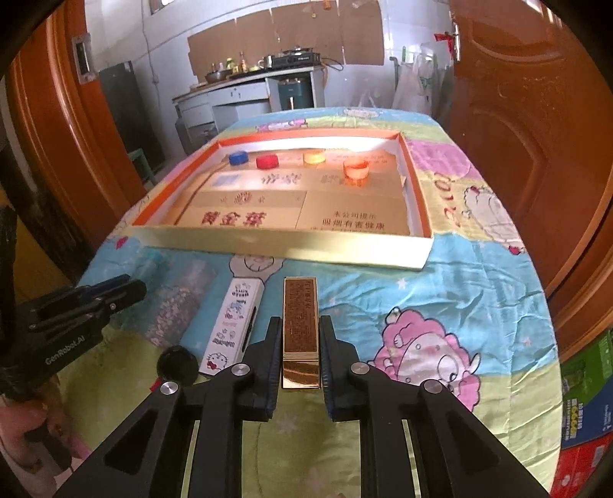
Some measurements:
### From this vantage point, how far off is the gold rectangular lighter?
0.116 m

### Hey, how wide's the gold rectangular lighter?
0.016 m

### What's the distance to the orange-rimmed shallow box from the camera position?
0.233 m

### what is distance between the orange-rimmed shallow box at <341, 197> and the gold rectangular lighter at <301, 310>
0.153 m

